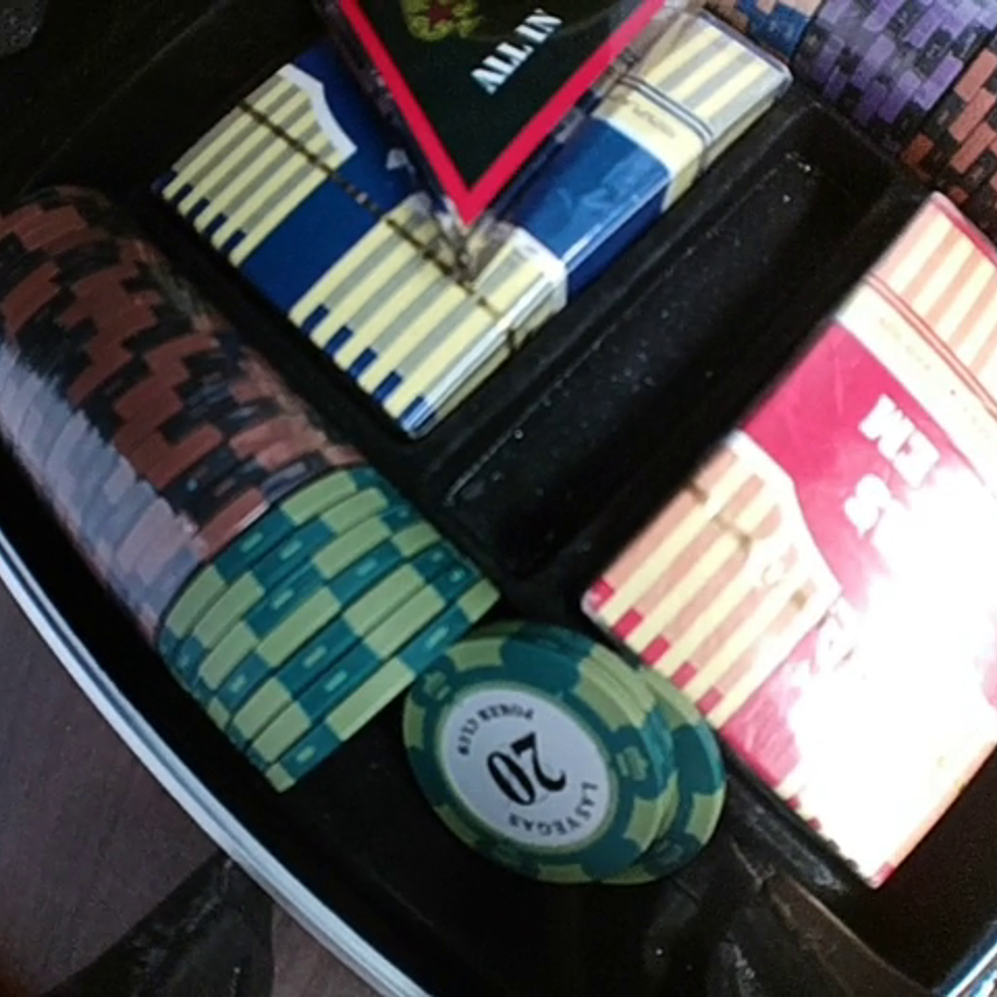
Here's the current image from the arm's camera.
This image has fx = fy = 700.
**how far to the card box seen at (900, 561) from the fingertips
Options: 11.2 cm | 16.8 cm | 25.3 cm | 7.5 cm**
7.5 cm

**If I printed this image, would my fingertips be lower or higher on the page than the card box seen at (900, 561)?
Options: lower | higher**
lower

